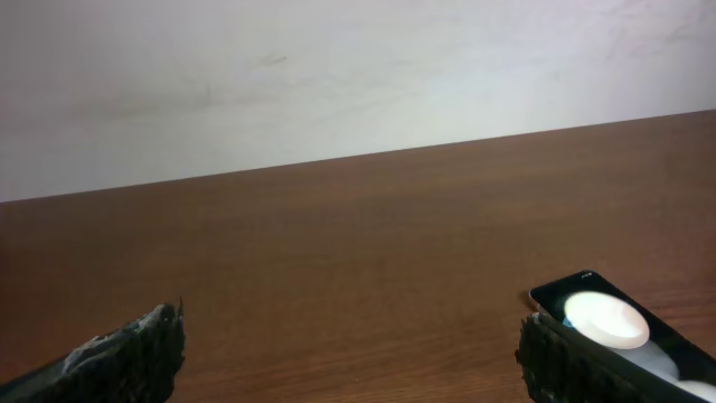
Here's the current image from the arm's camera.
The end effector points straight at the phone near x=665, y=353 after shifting 0.219 meters right and 0.138 meters down.
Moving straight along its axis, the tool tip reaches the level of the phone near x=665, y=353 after 0.113 meters.
